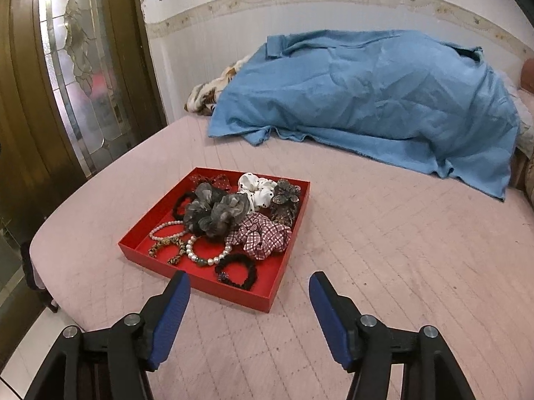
If an object at the centre and the red tray at column 147, row 227 were listed from left to right, would the red tray at column 147, row 227 be listed after or before the centre object?
Answer:
before
Turned upside down by a half turn, would the image show the red tray at column 147, row 227 in its right half?
Answer:
yes
